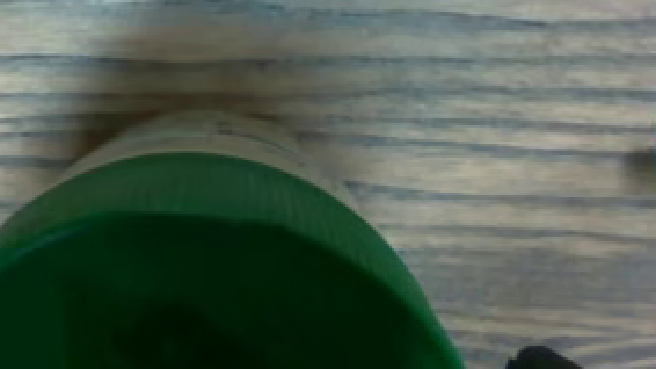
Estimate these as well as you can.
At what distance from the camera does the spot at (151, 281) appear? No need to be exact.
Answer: About 3 in.
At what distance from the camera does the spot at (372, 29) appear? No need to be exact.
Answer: About 6 in.
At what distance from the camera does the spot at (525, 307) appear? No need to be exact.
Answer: About 7 in.
